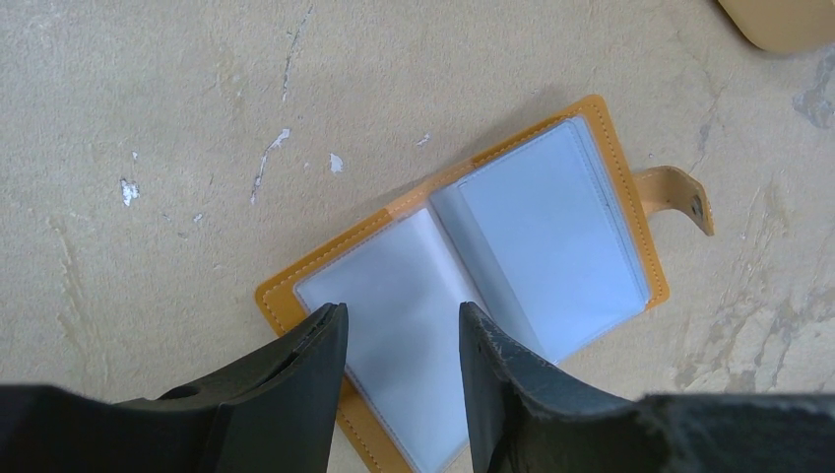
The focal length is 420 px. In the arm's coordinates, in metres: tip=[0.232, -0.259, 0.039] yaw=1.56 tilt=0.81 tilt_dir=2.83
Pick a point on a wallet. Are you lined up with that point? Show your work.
Wallet: at (517, 236)
Spot straight below the gripper: (390, 302)
Offset right in the picture ≈ 0.052 m
Offset up in the picture ≈ 0.026 m
Picture right, in the arm's axes = (cos(yaw), sin(yaw)) = (cos(1.56), sin(1.56)) = (0.011, 1.000)
Picture up, in the arm's axes = (-sin(yaw), cos(yaw)) = (-1.000, 0.011)
Move = offset right × picture right + offset up × picture up = 0.052 × (0.011, 1.000) + 0.026 × (-1.000, 0.011) = (-0.025, 0.052) m
New position = tip + move = (0.232, -0.259) + (-0.025, 0.052) = (0.207, -0.207) m
Distance to move = √((-0.025)² + 0.052²) = 0.058 m
Lined up (within 0.02 m)? 0.058 ≥ 0.02, so no
